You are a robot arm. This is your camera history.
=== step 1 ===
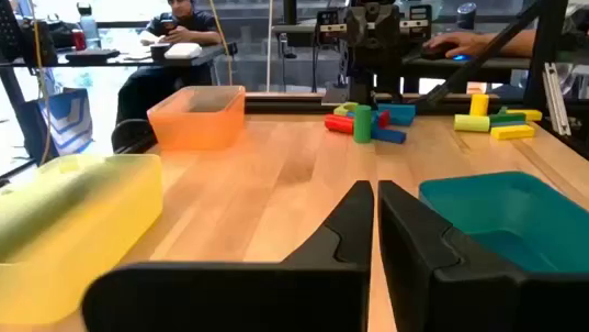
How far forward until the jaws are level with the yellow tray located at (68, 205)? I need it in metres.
Roughly 0.262 m ahead of the tips.
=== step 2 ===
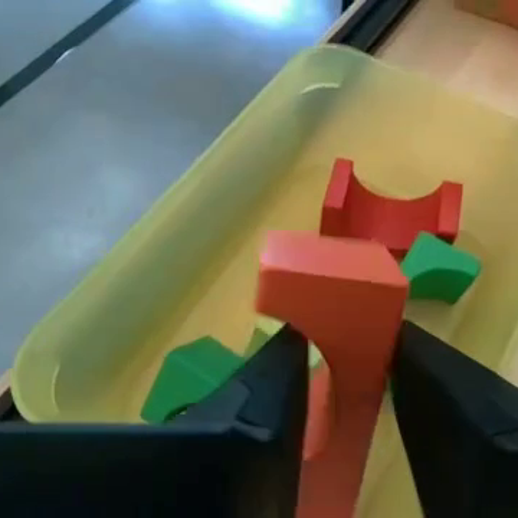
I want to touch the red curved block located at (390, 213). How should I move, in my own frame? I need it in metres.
0.035 m right, 0.002 m up and 0.119 m forward to get there.
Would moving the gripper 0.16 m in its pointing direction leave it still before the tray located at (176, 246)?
no
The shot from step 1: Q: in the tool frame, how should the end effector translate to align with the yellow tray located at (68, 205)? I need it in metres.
That's 0.321 m left and 0.160 m down.
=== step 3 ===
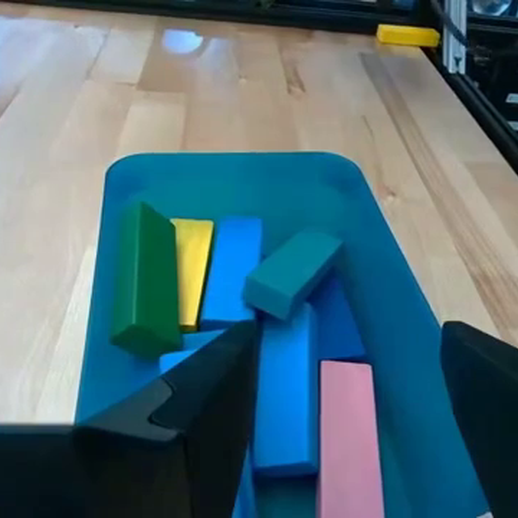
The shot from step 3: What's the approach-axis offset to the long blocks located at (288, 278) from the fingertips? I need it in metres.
Something like 0.101 m.
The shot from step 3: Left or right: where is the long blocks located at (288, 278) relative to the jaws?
Left, as far as I can tell.
